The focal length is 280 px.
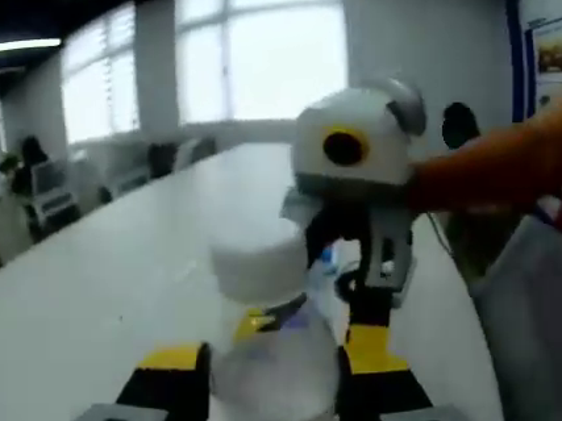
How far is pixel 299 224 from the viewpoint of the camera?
18.3 centimetres

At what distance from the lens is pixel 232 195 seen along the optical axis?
100.6 cm

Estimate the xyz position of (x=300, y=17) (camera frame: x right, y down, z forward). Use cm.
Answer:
(20.2, -182.7, 218.2)

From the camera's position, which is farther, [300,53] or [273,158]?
[300,53]

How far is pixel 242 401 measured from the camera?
80 mm

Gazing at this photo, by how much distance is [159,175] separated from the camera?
2504 millimetres

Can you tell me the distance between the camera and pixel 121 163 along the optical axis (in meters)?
2.253

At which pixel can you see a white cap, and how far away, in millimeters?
[259, 262], 79 millimeters

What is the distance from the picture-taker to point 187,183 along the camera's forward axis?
1.193 metres

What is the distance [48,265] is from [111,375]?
0.479 meters

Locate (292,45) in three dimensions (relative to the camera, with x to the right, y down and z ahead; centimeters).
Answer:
(12.4, -156.2, 231.0)

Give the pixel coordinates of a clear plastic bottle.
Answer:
(275, 395)

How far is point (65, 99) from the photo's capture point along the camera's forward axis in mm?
3180

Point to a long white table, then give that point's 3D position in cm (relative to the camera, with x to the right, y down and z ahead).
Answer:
(87, 315), at (-36.0, 19.0, 40.1)

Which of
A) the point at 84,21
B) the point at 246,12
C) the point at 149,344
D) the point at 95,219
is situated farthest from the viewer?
the point at 84,21

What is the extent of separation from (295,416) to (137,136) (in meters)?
3.617

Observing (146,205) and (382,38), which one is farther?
(382,38)

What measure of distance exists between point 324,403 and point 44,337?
1.732 ft

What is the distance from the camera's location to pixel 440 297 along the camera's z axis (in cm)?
43.8

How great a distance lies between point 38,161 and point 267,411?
300.2 centimetres
